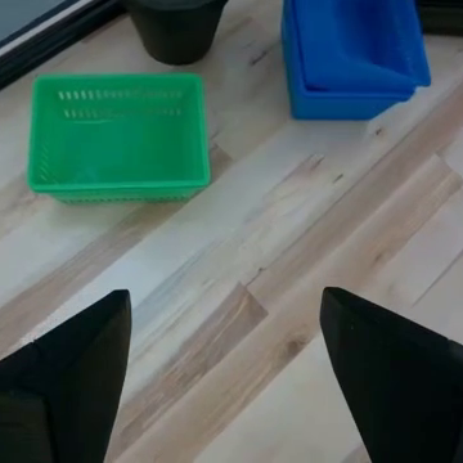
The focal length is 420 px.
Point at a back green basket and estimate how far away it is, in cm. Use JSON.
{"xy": [120, 149], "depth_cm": 42.6}
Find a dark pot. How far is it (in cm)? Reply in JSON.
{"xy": [176, 23], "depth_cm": 39.9}
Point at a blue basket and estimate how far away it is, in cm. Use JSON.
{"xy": [359, 34], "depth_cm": 47.7}
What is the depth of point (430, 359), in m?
0.067
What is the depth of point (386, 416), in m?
0.078
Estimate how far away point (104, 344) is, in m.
0.082
